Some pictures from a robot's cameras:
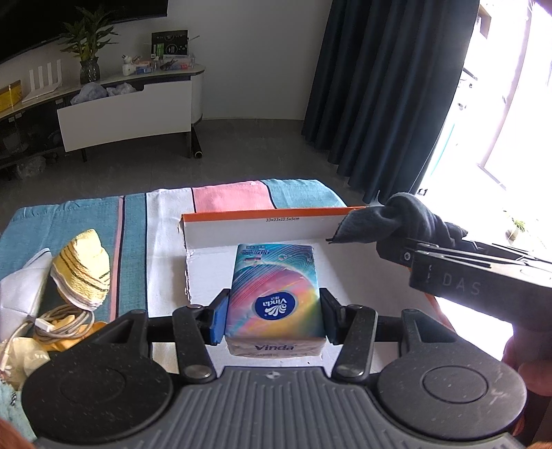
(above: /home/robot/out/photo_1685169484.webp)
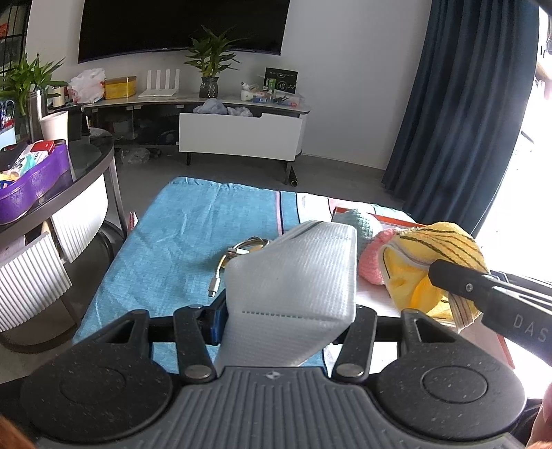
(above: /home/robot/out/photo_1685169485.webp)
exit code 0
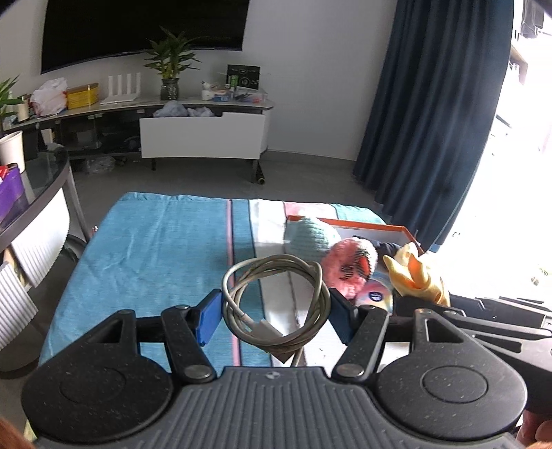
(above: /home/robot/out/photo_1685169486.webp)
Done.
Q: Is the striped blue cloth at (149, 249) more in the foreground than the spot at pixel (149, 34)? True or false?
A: True.
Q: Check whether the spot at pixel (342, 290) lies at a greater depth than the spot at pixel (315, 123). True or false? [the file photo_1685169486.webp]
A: False.
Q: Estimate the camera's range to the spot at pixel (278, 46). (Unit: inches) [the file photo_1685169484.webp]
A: 46.9
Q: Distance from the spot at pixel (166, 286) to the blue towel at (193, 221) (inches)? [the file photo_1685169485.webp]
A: 5.3
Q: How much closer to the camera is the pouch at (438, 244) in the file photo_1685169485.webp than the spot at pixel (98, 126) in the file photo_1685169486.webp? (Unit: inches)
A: 27.6
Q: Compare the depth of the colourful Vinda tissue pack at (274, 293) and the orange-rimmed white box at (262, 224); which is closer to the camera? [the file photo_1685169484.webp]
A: colourful Vinda tissue pack
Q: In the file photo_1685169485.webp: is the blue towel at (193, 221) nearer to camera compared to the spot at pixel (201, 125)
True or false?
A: True.
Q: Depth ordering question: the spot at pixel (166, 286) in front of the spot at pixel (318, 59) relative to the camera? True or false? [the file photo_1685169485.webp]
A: True.
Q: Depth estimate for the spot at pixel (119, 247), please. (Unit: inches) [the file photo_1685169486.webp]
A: 12.0
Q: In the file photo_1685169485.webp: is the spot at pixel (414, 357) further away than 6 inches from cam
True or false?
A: False.
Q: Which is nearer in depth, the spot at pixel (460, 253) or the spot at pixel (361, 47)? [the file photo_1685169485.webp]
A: spot at pixel (460, 253)
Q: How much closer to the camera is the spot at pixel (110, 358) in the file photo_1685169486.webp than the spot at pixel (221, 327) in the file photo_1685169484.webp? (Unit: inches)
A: 1.9
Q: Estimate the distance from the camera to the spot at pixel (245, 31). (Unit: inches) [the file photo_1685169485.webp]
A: 39.3
